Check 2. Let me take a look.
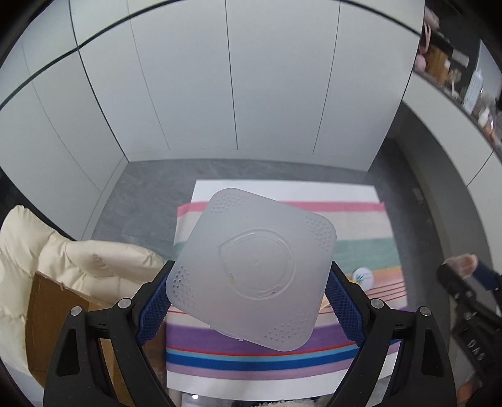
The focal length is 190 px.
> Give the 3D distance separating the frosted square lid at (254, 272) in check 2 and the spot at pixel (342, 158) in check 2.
approx 123.5 centimetres
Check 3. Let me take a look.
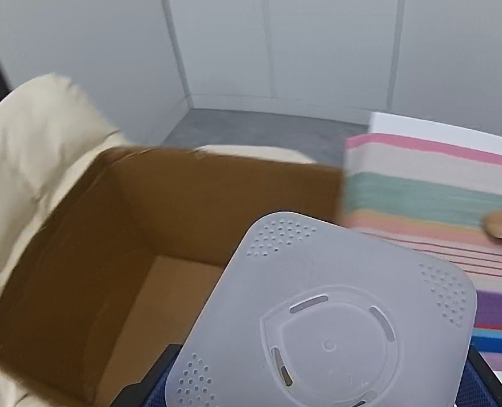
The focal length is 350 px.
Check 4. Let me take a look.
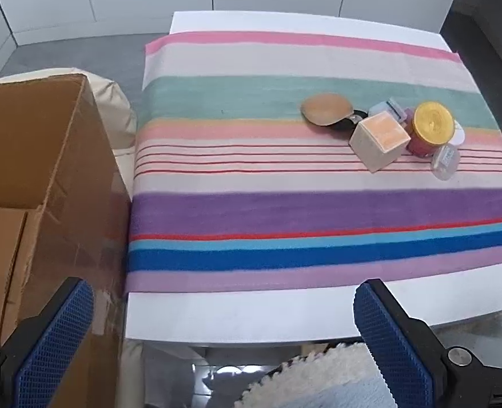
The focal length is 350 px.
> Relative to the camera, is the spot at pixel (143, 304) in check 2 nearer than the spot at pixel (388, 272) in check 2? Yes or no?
yes
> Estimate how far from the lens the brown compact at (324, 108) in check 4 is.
Estimated at 42.9 centimetres.
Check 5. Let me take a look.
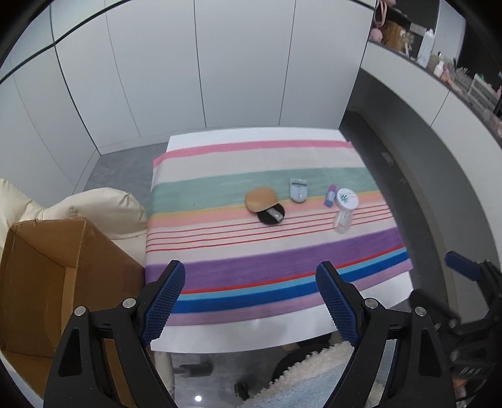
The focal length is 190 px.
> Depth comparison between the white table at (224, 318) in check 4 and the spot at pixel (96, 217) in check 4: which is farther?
Farther: the white table at (224, 318) in check 4
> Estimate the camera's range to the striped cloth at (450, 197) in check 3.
Its depth is about 49.3 centimetres.
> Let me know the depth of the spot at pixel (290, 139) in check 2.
104.2 centimetres, roughly.
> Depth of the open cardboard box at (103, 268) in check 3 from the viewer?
Close to 44.4 centimetres.
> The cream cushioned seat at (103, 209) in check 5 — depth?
32.2 centimetres, roughly.
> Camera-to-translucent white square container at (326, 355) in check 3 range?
About 8.6 centimetres.
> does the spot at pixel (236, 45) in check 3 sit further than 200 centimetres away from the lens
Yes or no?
no
